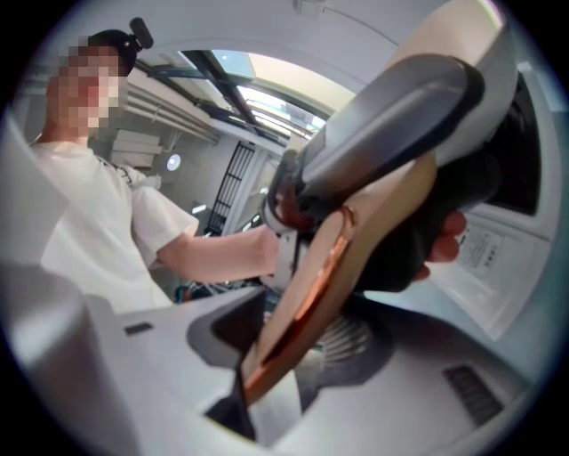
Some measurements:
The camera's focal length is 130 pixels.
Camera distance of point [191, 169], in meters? 5.082 meters from the camera.
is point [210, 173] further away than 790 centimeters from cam Nope.
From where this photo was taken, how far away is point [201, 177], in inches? About 204.2 inches.
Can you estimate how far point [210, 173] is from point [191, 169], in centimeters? My estimate is 105.3 centimeters.
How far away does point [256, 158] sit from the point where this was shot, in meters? About 4.705 meters from the camera.
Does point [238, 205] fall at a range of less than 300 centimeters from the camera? Nope.
